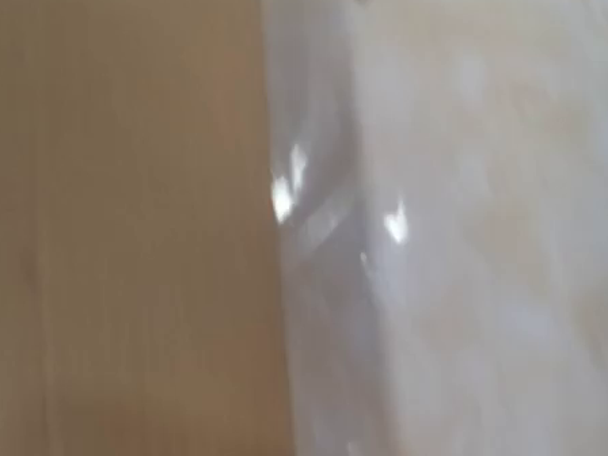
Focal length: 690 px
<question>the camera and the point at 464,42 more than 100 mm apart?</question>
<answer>yep</answer>
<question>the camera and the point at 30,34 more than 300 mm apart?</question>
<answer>nope</answer>
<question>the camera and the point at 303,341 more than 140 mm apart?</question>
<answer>yep</answer>
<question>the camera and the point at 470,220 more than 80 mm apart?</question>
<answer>yep</answer>
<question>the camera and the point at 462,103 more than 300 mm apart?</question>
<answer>nope</answer>
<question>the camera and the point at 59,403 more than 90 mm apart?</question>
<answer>yep</answer>
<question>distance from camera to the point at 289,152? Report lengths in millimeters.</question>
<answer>200</answer>
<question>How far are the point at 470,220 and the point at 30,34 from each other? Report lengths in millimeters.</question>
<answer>132</answer>
